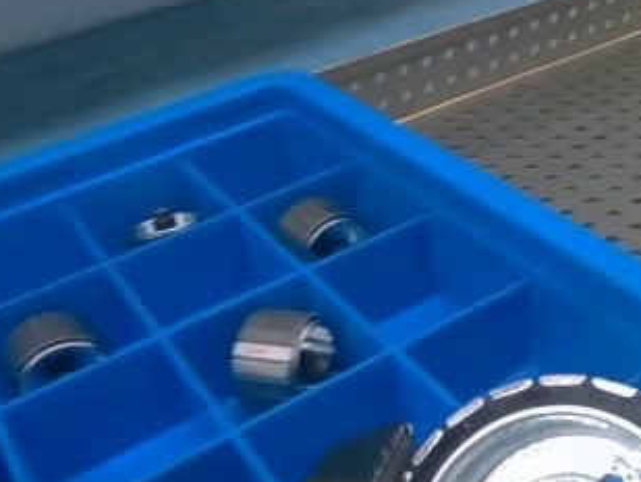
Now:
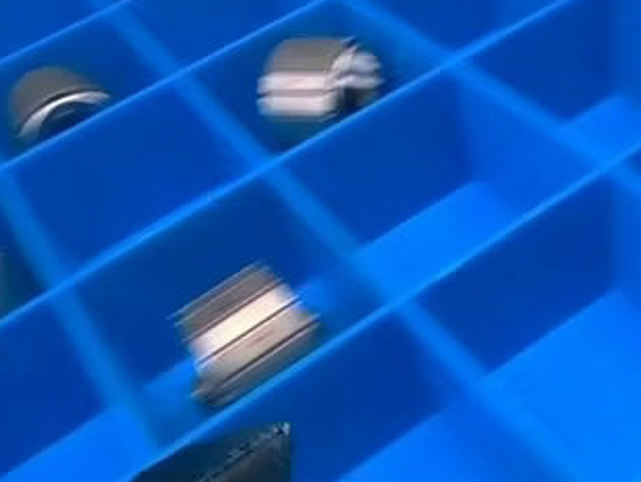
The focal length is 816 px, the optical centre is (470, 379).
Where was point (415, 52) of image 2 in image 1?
[365, 334]
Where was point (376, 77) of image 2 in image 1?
[330, 347]
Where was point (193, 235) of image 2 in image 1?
out of view
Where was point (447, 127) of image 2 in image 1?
[386, 400]
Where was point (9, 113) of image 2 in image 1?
[8, 355]
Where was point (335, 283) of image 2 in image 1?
out of view
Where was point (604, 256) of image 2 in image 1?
out of view
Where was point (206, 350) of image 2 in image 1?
out of view
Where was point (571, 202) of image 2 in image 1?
out of view
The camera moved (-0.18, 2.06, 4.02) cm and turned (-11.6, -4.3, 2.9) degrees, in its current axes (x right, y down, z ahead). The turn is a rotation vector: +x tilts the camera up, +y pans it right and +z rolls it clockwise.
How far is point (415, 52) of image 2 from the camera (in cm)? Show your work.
Same point in image 1: (365, 334)
Lens distortion: small
With the camera's turn undone = (365, 334) rotated by (11.6, 4.3, -2.9) degrees = (418, 169)
Disparity in y = 169 - 52 = 117 px
Pixels from centre = 169 - 379 = -210 px
Depth = (focal length · move down - pixels from centre · move ahead) / disparity = (816 · 2.06 - (-210) · 4.02) / 117 = (1680.96 - (-844.2)) / 117 = 2525.16 / 117 = 21.6 cm
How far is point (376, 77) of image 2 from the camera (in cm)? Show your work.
Same point in image 1: (330, 347)
Lens distortion: small
With the camera's turn undone = (330, 347) rotated by (11.6, 4.3, -2.9) degrees = (384, 185)
Disparity in y = 185 - 77 = 108 px
Pixels from centre = 185 - 379 = -194 px
Depth = (focal length · move down - pixels from centre · move ahead) / disparity = (816 · 2.06 - (-194) · 4.02) / 108 = (1680.96 - (-779.88)) / 108 = 2460.84 / 108 = 22.8 cm
